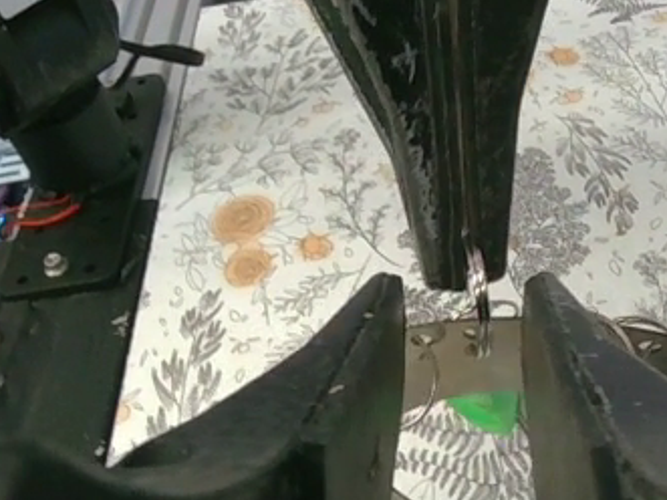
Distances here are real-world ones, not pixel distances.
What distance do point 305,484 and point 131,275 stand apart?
1.542ft

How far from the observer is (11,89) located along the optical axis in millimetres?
487

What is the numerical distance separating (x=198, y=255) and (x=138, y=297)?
0.040m

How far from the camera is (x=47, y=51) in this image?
0.488m

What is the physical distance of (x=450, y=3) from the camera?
0.445 feet

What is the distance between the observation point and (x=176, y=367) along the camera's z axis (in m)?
0.471

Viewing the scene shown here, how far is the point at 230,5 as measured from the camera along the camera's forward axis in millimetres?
717

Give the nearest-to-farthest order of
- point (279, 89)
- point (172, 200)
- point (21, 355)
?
1. point (21, 355)
2. point (172, 200)
3. point (279, 89)

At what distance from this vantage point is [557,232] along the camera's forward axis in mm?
471

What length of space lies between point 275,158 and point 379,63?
16.97 inches

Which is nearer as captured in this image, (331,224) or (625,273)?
(625,273)

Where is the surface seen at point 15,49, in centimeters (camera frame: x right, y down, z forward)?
(-16.4, -10.6, 47.7)

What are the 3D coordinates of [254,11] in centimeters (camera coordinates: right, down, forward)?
(-6.1, -19.2, 70.2)

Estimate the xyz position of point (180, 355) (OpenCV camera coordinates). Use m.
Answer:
(-0.077, 0.054, 0.476)

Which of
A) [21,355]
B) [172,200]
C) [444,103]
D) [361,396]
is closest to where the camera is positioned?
[361,396]

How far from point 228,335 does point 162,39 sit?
1.040 ft

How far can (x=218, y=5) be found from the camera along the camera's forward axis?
0.755 metres

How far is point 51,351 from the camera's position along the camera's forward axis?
49.7 centimetres

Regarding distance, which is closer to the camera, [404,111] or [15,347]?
[404,111]

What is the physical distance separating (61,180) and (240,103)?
0.130 meters

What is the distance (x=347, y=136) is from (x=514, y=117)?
425 mm

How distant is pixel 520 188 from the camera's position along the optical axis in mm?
500

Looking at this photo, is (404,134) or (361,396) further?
(404,134)
